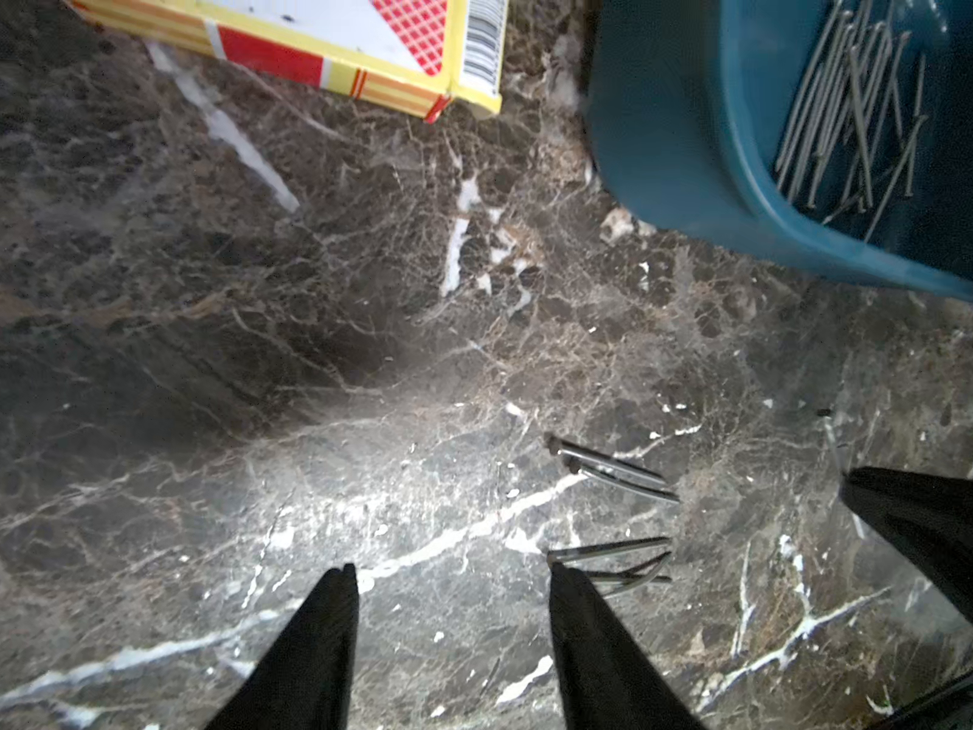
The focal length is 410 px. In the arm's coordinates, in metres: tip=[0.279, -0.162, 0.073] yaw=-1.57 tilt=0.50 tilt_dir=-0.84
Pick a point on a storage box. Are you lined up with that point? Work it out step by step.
Storage box: pixel (403, 54)
Where the gripper would land: (395, 481)
Error right in the image ≈ -0.001 m
Error up in the image ≈ 0.123 m
Image right, in the arm's axes = (cos(yaw), sin(yaw)) = (cos(-1.57), sin(-1.57)) = (0.001, -1.000)
Image up, in the arm's axes = (-sin(yaw), cos(yaw)) = (1.000, 0.001)
Move = error right * image right + error up * image up = -0.001 * (0.001, -1.000) + 0.123 * (1.000, 0.001) = (0.123, 0.001) m
Target = tip + move = (0.279, -0.162) + (0.123, 0.001) = (0.402, -0.161) m
Length of the move = sqrt(0.123^2 + 0.001^2) = 0.123 m
Lined up (within 0.02 m)? 0.123 >= 0.02, so no
